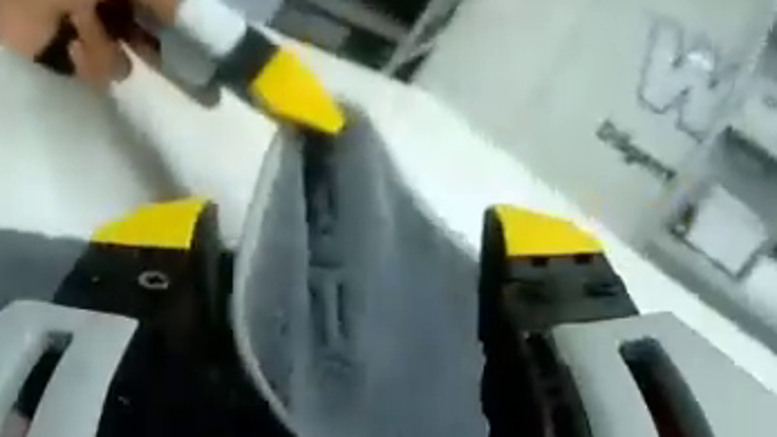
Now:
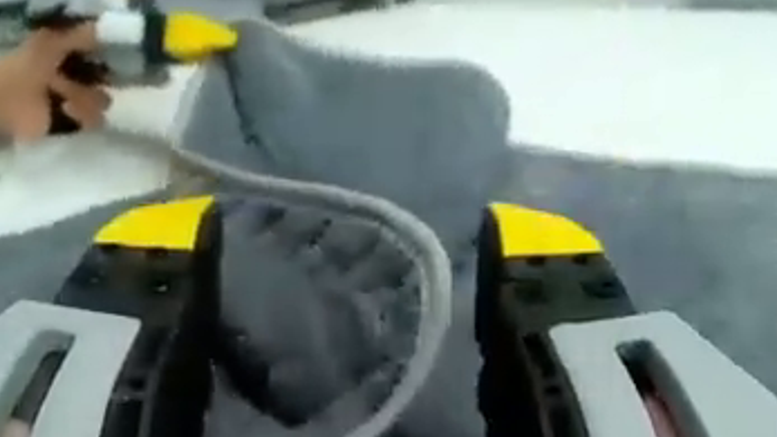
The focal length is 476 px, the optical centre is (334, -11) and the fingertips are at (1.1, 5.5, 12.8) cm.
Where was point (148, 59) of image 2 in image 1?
[216, 74]
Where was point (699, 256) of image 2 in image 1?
out of view
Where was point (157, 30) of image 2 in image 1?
[254, 55]
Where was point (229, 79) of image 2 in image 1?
[305, 172]
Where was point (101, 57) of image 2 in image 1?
[159, 30]
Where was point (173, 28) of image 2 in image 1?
[275, 68]
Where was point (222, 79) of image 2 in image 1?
[299, 167]
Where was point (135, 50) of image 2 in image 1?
[211, 59]
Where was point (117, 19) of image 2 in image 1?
[214, 9]
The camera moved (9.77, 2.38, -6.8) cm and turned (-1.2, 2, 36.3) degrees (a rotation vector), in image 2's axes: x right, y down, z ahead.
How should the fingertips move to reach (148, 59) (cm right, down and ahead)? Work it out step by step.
Match in image 1: (216, 74)
Lens distortion: too large to triangulate
Estimated depth ≈ 31.1 cm
Right of the camera ≈ -13.0 cm
Down from the camera ≈ 4.9 cm
Offset = (right, down, depth) − fingertips = (-13.0, 4.9, 31.1) − (1.1, 5.5, 12.8) = (-14.1, -0.6, 18.3) cm
If I closed now, would that point be between the fingertips? no
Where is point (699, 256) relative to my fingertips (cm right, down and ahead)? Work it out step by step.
Match in image 1: out of view, so can't triangulate
Estimated depth ≈ 14.1 cm
Right of the camera ≈ 16.5 cm
Down from the camera ≈ 12.1 cm
Offset = (right, down, depth) − fingertips = (16.5, 12.1, 14.1) − (1.1, 5.5, 12.8) = (15.4, 6.6, 1.3) cm
If I closed now, would that point be between the fingertips? no
